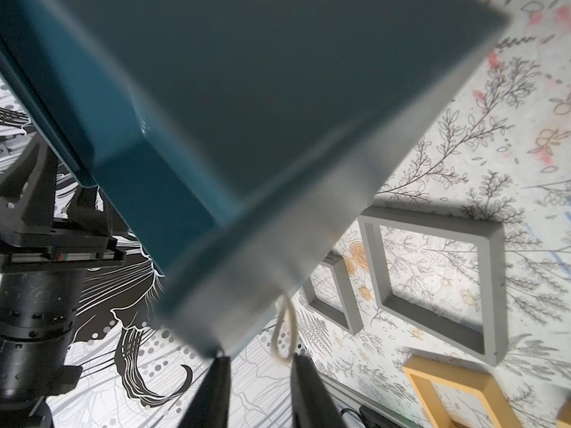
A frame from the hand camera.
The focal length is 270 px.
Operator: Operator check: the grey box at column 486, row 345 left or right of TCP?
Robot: Right
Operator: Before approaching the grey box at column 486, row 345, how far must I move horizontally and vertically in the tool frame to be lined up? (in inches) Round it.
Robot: 7 inches to the right, then 3 inches down
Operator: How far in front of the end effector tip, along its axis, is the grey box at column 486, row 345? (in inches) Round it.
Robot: Approx. 3 inches
